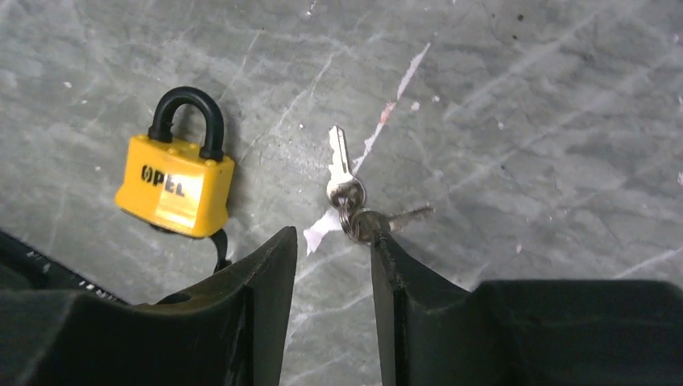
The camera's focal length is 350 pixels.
**Question:** Moving your eyes upward from the bottom of the picture, which do you hit first: the black shackle or the yellow padlock?
**Answer:** The yellow padlock.

**Question:** From the camera's view, a person staring at the yellow padlock hears 'look at the key at (368, 221)'. Which way do they turn, right or left?
**Answer:** Right.

**Question:** To close the gap between the key at (368, 221) and the black shackle by moving only the key at (368, 221), which way should the arm slide it in the image, left or right?
**Answer:** Left.

**Question:** If your eyes travel up the frame, which of the key at (368, 221) or the black shackle is the final one they meet?
**Answer:** The black shackle.

